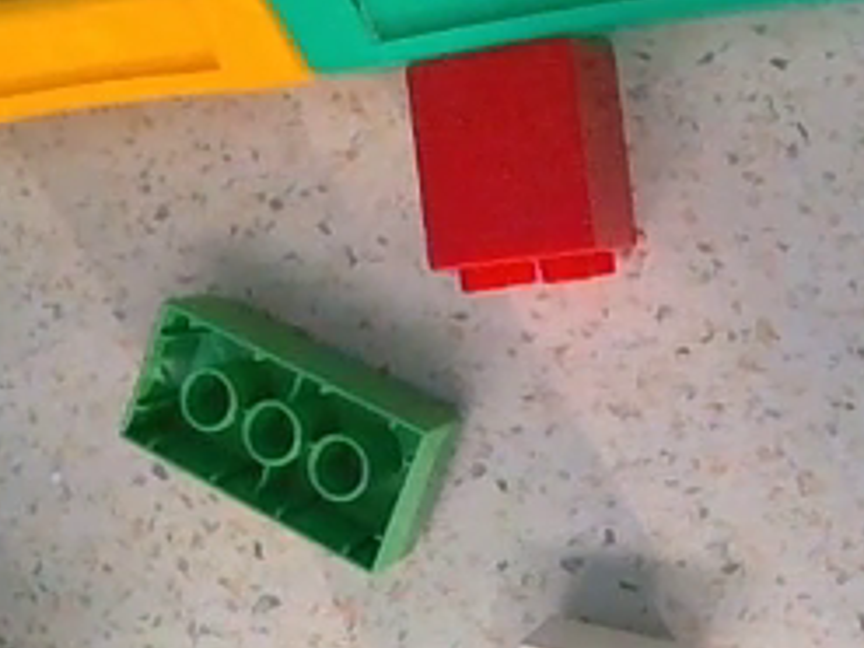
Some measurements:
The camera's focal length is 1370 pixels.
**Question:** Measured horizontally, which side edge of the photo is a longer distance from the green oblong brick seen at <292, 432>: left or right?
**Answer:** right

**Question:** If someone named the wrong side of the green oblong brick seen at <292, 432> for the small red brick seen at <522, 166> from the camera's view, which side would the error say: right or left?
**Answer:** left

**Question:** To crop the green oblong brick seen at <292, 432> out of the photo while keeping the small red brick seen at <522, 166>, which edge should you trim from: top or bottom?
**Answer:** bottom

